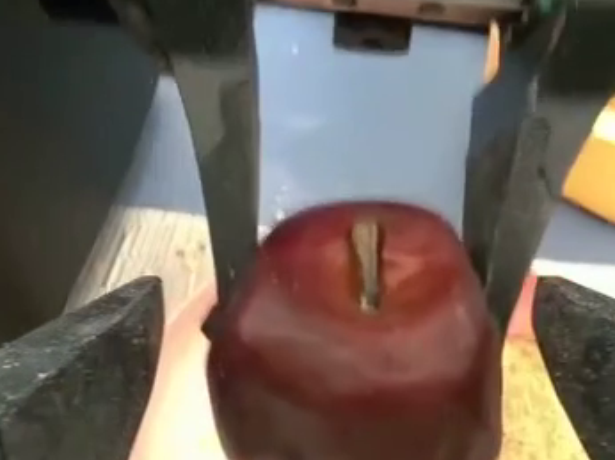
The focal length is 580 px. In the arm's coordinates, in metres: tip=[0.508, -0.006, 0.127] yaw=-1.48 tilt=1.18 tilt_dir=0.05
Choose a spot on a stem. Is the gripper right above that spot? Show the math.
Stem: pixel (363, 231)
Going straight down, the gripper lands at: (352, 310)
Gap right in the image ≈ 0.001 m
Gap up in the image ≈ 0.010 m
Image right, in the arm's axes = (cos(yaw), sin(yaw)) = (cos(-1.48), sin(-1.48)) = (0.091, -0.996)
Image up, in the arm's axes = (-sin(yaw), cos(yaw)) = (0.996, 0.091)
Move = gap right * image right + gap up * image up = 0.001 * (0.091, -0.996) + 0.010 * (0.996, 0.091) = (0.010, 0.000) m
Target = tip + move = (0.508, -0.006) + (0.010, 0.000) = (0.518, -0.006) m
Distance to move = sqrt(0.010^2 + 0.000^2) = 0.010 m
Lined up (within 0.02 m)? 0.010 < 0.02, so yes
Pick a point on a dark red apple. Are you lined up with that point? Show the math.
Dark red apple: pixel (356, 336)
Going straight down, the gripper lands at: (352, 310)
Gap right in the image ≈ -0.002 m
Gap up in the image ≈ -0.012 m
Image right, in the arm's axes = (cos(yaw), sin(yaw)) = (cos(-1.48), sin(-1.48)) = (0.091, -0.996)
Image up, in the arm's axes = (-sin(yaw), cos(yaw)) = (0.996, 0.091)
Move = gap right * image right + gap up * image up = -0.002 * (0.091, -0.996) + (-0.012) * (0.996, 0.091) = (-0.012, 0.001) m
Target = tip + move = (0.508, -0.006) + (-0.012, 0.001) = (0.496, -0.005) m
Distance to move = sqrt((-0.012)^2 + 0.001^2) = 0.012 m
Lined up (within 0.02 m)? 0.012 < 0.02, so yes
